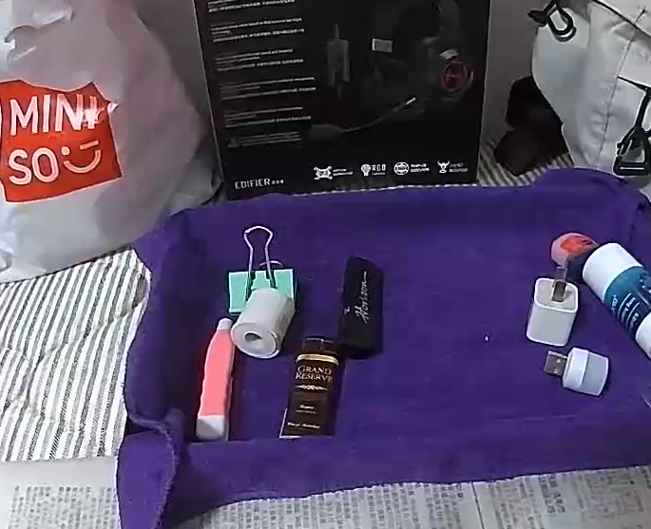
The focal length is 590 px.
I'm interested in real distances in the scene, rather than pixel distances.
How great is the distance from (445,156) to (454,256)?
0.11m

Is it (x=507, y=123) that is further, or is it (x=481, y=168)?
(x=507, y=123)

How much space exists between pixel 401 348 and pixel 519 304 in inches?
3.39

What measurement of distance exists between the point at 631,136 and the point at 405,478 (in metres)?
0.28

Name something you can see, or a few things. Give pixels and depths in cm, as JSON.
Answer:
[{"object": "black box", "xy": [341, 47], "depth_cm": 40.8}, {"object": "purple towel", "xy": [455, 408], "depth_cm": 29.7}]

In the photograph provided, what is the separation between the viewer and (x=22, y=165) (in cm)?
35.4

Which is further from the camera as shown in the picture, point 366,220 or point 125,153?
point 366,220

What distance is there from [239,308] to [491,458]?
184mm

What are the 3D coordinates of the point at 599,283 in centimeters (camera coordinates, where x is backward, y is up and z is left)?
(-34.0, -0.6, -17.1)

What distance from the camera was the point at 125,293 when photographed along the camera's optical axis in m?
0.41

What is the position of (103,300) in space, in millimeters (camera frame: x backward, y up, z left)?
(-404, -21, 162)

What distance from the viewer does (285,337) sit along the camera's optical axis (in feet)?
1.14

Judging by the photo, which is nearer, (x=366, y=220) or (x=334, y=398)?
(x=334, y=398)

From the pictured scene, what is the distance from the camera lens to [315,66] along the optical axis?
0.42 m

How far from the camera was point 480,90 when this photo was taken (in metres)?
0.43

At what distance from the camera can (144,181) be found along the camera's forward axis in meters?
0.41

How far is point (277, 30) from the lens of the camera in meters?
0.40

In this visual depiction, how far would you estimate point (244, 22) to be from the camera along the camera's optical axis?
15.37 inches
